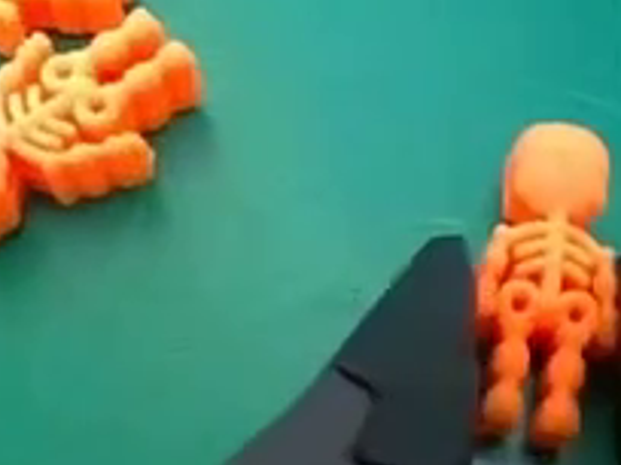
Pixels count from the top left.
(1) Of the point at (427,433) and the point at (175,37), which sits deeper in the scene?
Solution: The point at (175,37)
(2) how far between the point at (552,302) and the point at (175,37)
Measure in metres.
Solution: 0.057 m
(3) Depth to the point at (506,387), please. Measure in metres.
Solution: 0.092 m
